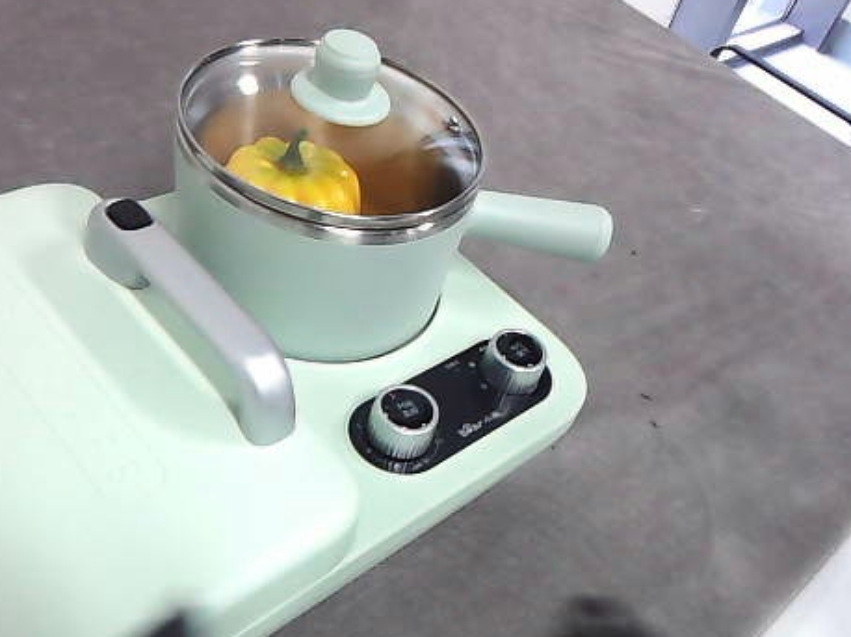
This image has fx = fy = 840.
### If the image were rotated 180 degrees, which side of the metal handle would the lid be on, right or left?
left

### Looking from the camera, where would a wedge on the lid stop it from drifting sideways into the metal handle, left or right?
left

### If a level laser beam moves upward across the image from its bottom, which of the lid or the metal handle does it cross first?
the metal handle

